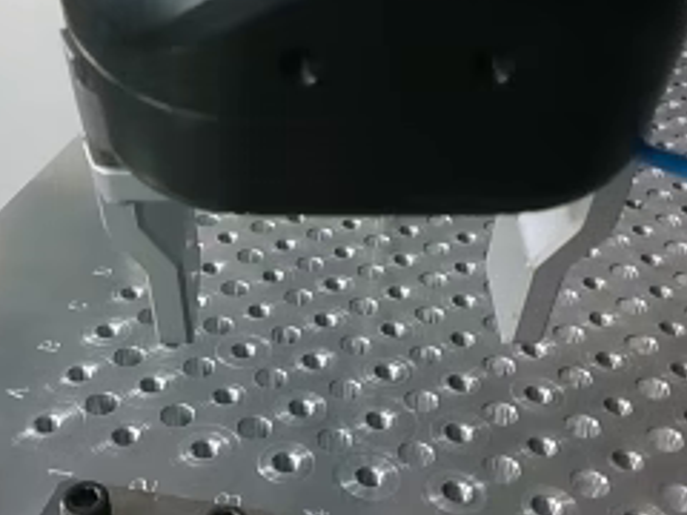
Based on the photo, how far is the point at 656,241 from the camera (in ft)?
1.012

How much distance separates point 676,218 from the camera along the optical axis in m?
0.325

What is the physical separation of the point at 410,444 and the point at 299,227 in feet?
0.359

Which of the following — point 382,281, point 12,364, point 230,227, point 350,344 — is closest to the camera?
point 12,364

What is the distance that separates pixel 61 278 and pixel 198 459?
0.297ft

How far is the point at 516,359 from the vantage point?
0.806 feet

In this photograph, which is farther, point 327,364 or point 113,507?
point 327,364

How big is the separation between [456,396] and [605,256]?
9.7 centimetres

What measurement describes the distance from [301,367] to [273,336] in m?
0.016

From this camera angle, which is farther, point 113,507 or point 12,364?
point 12,364

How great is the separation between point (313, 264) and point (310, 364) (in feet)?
0.173

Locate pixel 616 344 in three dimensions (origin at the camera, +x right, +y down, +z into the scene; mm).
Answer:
(78, 25, 256)

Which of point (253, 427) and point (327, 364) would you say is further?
point (327, 364)

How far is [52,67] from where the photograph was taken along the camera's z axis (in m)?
1.367

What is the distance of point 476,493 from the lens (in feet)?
0.661

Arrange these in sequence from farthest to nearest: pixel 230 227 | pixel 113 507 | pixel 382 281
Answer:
pixel 230 227
pixel 382 281
pixel 113 507

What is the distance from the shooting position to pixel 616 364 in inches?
9.72

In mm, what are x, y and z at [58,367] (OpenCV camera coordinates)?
(-76, 30, 228)

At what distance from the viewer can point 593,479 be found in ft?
0.683

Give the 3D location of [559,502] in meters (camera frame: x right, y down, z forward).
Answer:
(0.049, 0.056, 0.201)

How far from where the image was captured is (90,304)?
254mm

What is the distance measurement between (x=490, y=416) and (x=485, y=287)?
0.061m

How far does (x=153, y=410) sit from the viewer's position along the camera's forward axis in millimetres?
216
